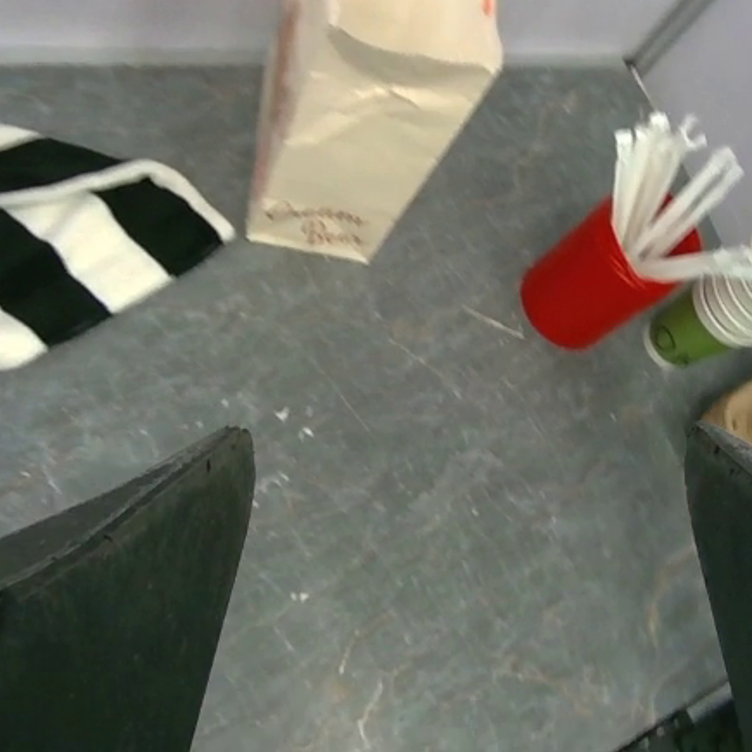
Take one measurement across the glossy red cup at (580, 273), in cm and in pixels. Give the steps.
True size ≈ 9.6 cm
Opposite edges: (557, 244), (621, 324)
Size in the image = √((621 - 557)² + (324 - 244)²) = 102 px
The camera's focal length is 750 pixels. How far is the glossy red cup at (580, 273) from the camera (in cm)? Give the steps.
Depth = focal length × true size / size in the image = 750 × 9.6 / 102 = 70.6 cm
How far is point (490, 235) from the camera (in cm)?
78.1
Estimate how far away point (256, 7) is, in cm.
69.8
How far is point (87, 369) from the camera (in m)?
0.556
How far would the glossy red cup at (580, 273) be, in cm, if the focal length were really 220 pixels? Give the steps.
Depth = focal length × true size / size in the image = 220 × 9.6 / 102 = 20.7 cm
